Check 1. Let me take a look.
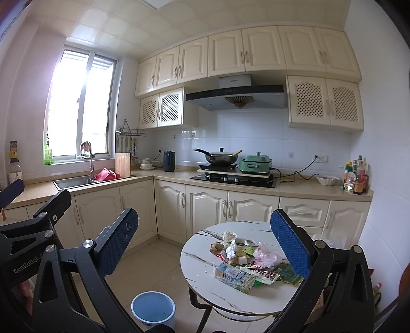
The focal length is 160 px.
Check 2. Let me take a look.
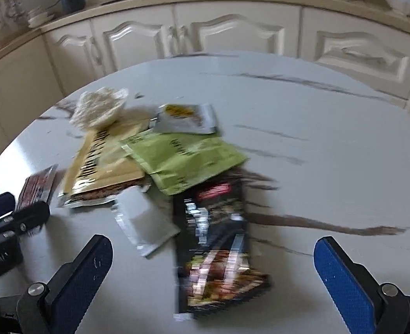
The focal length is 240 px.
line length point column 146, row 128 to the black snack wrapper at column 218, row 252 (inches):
5.5
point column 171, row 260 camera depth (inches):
5.6
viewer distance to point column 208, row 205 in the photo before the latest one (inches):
52.1
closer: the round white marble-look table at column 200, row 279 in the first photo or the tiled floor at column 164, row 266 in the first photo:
round white marble-look table
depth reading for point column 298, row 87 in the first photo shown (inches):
42.7
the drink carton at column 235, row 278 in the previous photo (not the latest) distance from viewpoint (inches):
13.5
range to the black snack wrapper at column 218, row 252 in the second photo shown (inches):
5.3
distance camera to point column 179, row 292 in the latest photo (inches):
5.0
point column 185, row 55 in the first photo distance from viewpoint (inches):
58.4
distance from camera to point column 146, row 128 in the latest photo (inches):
8.8
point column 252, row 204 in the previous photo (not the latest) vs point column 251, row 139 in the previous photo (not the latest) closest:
point column 252, row 204 in the previous photo (not the latest)
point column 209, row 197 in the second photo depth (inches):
6.6
